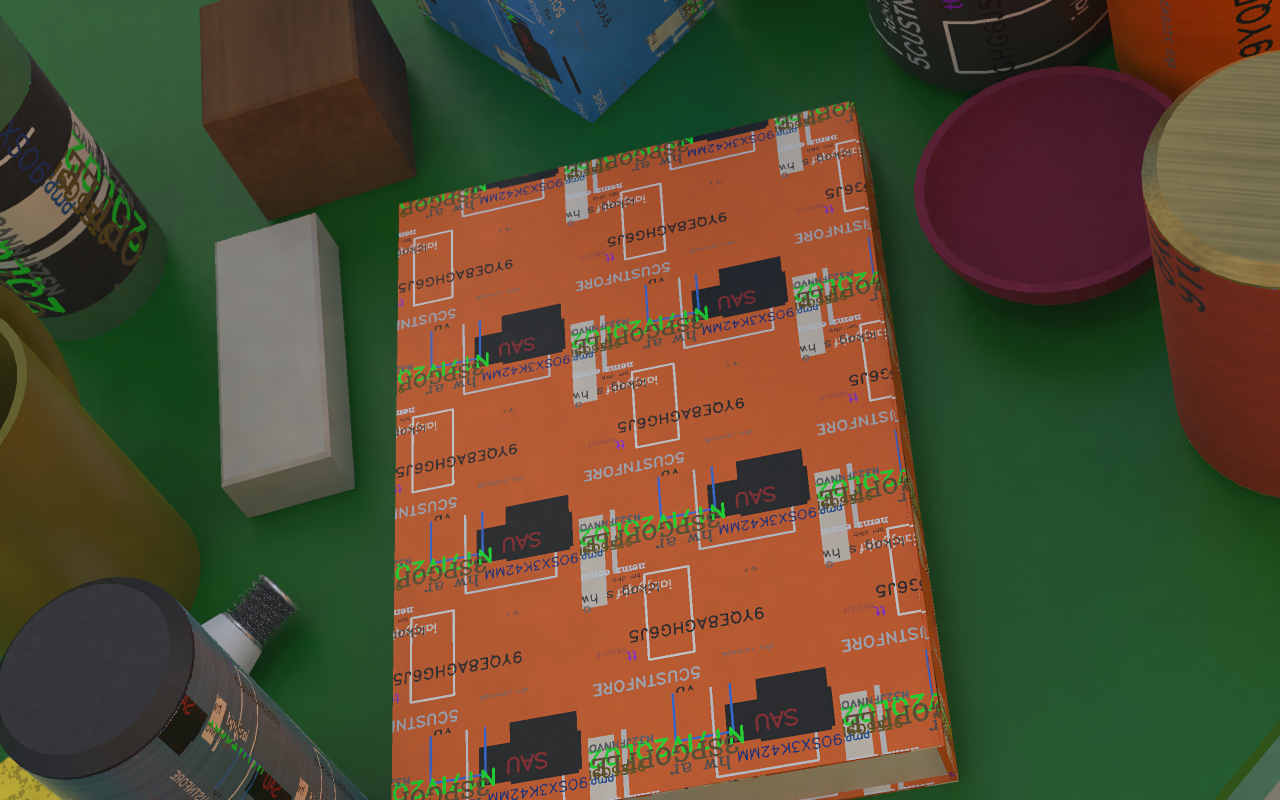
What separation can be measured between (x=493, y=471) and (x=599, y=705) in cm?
8.8

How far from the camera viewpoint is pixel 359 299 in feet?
2.455

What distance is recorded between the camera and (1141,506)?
625 mm

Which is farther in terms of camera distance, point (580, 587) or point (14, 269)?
point (14, 269)

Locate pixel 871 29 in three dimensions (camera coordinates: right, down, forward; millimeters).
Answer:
(78, -125, 749)

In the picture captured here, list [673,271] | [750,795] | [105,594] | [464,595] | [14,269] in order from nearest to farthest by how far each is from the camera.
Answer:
1. [105,594]
2. [750,795]
3. [464,595]
4. [673,271]
5. [14,269]

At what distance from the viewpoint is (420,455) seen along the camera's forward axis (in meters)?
0.675

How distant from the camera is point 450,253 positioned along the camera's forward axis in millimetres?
715

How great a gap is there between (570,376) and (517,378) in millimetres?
17

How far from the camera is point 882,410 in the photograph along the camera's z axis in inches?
25.08

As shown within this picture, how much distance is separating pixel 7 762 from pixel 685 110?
0.998ft

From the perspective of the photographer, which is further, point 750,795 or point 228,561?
point 228,561

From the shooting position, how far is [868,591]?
607 mm

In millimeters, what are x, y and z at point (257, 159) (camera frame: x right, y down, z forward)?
(-129, -81, 752)

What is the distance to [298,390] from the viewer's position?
2.311ft

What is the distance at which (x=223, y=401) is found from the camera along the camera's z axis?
0.711m

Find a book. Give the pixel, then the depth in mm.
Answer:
(660,484), 645 mm

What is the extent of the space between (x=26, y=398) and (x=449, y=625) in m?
0.134
